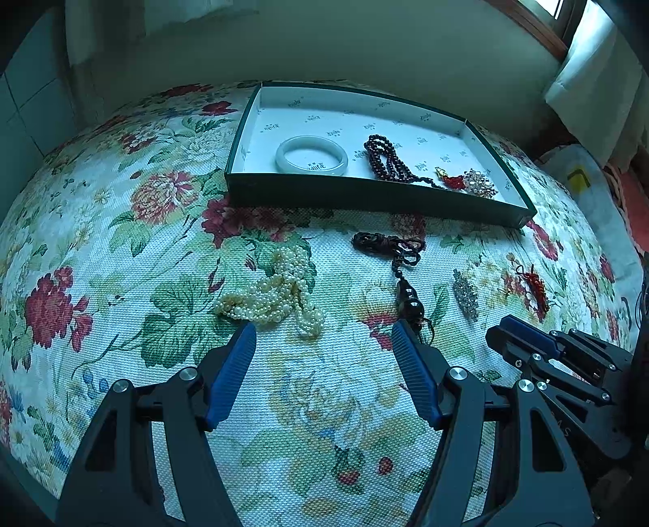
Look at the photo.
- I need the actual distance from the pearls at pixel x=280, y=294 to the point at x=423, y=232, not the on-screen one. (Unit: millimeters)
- approx. 135mm
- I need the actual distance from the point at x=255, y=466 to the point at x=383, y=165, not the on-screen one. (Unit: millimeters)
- approx. 255mm
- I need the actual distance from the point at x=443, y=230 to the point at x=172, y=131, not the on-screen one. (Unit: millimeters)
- approx. 332mm
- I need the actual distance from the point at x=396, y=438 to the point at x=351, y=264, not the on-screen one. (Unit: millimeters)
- approx. 122mm
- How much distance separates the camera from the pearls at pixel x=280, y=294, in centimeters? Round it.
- approx. 15cm
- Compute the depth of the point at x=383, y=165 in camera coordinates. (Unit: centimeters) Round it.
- approx. 22cm
